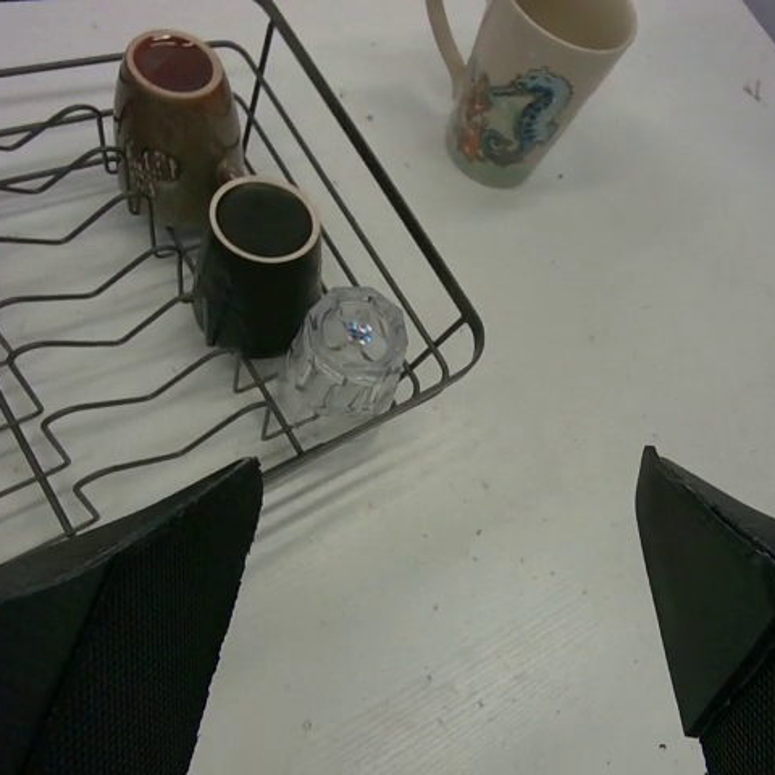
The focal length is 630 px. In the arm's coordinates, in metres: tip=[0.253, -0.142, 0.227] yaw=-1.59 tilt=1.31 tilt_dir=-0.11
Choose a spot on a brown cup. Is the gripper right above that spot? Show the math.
Brown cup: at (175, 117)
Where the gripper would land: (325, 609)
Offset right in the picture ≈ -0.106 m
Offset up in the picture ≈ 0.201 m
Picture right, in the arm's axes = (cos(yaw), sin(yaw)) = (cos(-1.59), sin(-1.59)) = (-0.019, -1.000)
Picture up, in the arm's axes = (-sin(yaw), cos(yaw)) = (1.000, -0.019)
Move = offset right × picture right + offset up × picture up = -0.106 × (-0.019, -1.000) + 0.201 × (1.000, -0.019) = (0.203, 0.102) m
Target = tip + move = (0.253, -0.142) + (0.203, 0.102) = (0.456, -0.040) m
Length of the move = √(0.203² + 0.102²) = 0.227 m
Lined up (within 0.02 m)? 0.227 ≥ 0.02, so no
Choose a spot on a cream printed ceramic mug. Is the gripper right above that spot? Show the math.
Cream printed ceramic mug: at (544, 55)
Where the gripper would land: (325, 609)
Offset right in the picture ≈ 0.077 m
Offset up in the picture ≈ 0.297 m
Picture right, in the arm's axes = (cos(yaw), sin(yaw)) = (cos(-1.59), sin(-1.59)) = (-0.019, -1.000)
Picture up, in the arm's axes = (-sin(yaw), cos(yaw)) = (1.000, -0.019)
Move = offset right × picture right + offset up × picture up = 0.077 × (-0.019, -1.000) + 0.297 × (1.000, -0.019) = (0.296, -0.083) m
Target = tip + move = (0.253, -0.142) + (0.296, -0.083) = (0.549, -0.225) m
Length of the move = √(0.296² + (-0.083)²) = 0.307 m
Lined up (within 0.02 m)? 0.307 ≥ 0.02, so no
